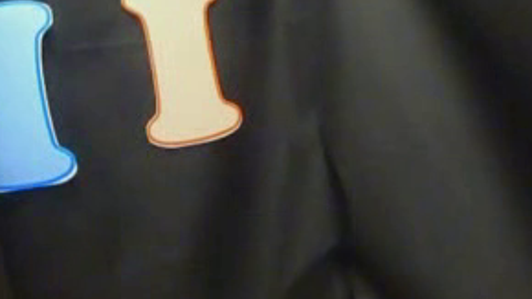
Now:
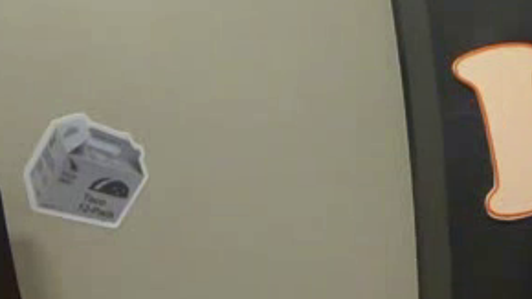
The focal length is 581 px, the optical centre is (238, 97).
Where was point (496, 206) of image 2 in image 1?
[157, 133]
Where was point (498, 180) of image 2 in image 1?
[159, 108]
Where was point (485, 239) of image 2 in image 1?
[142, 166]
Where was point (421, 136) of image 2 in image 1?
out of view
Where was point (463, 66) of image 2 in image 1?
out of view
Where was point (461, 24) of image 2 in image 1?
out of view
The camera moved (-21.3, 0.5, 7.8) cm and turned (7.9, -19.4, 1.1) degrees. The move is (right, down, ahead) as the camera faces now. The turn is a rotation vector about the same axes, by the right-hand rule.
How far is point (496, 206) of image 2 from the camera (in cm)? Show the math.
In image 1: (157, 133)
Lens distortion: too large to triangulate
Estimated depth ≈ 82.6 cm
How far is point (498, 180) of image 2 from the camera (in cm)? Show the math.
In image 1: (159, 108)
Lens distortion: too large to triangulate
Estimated depth ≈ 83.3 cm
